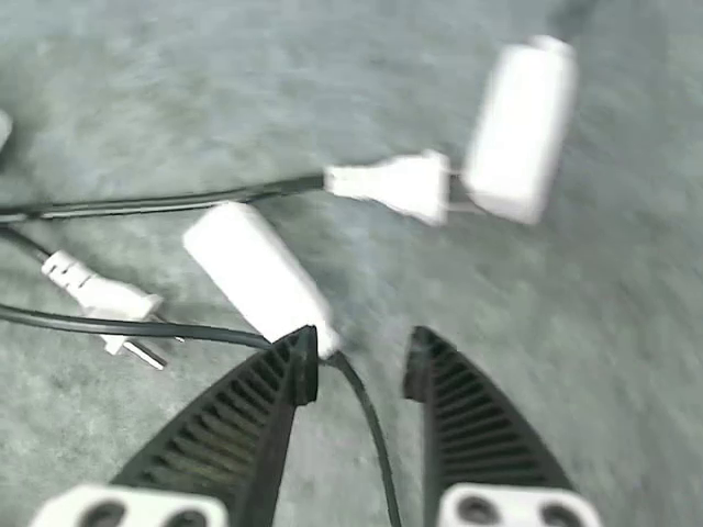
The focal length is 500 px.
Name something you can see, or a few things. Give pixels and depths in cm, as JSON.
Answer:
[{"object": "loose plug", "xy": [104, 300], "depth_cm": 17.7}, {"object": "outlet socket", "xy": [260, 276], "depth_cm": 16.8}]

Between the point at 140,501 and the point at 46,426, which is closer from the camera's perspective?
the point at 140,501

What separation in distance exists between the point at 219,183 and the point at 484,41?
11.0 cm

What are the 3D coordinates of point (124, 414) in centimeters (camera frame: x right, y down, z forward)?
(-8.5, 5.9, 19.1)

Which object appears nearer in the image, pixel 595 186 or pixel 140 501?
pixel 140 501

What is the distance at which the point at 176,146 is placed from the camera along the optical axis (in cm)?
18.4

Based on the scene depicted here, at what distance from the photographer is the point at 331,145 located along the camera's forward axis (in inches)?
7.23

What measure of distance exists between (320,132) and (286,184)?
0.076ft

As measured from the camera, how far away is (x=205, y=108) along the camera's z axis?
18.4cm

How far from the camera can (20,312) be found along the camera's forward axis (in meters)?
0.175

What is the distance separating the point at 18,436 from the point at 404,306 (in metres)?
0.157

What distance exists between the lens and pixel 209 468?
8.4 centimetres

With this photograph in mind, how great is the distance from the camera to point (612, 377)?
0.189m

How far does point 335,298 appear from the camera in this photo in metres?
0.186

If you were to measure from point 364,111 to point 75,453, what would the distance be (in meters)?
0.172

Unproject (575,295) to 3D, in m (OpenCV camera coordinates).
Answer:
(0.086, 0.014, 0.188)

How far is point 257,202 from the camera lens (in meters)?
0.185
